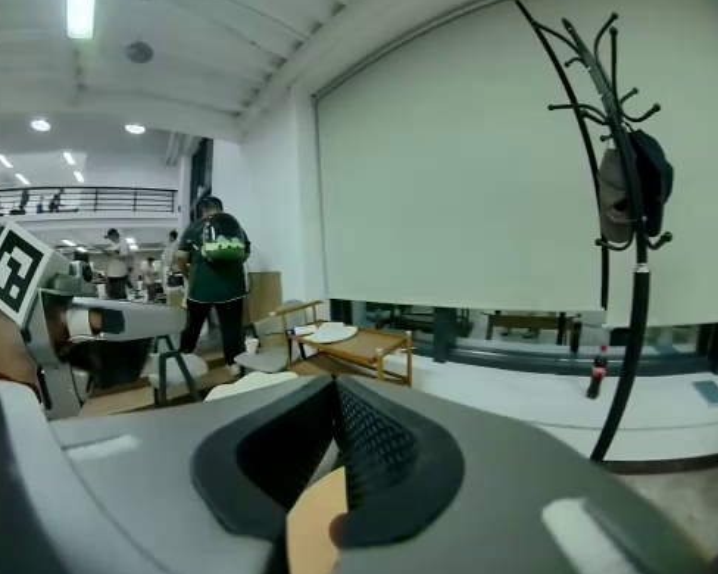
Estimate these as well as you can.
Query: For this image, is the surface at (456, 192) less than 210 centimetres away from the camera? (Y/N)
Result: Y.
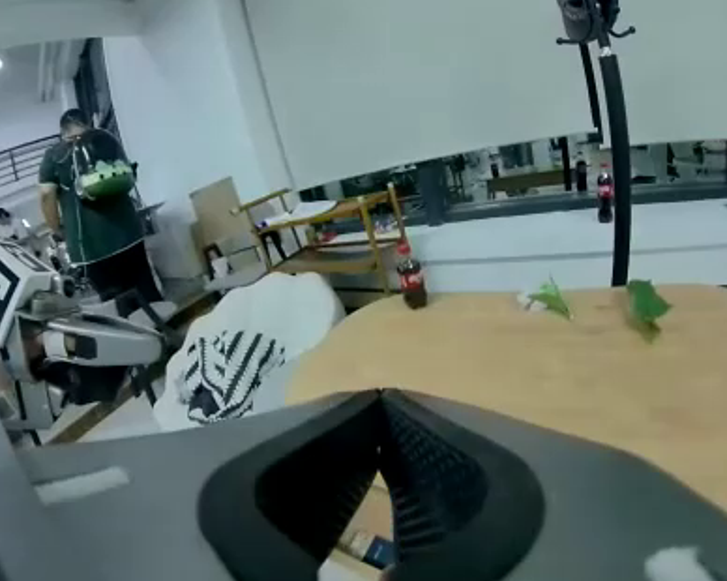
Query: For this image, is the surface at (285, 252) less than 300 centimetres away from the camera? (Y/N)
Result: Y.
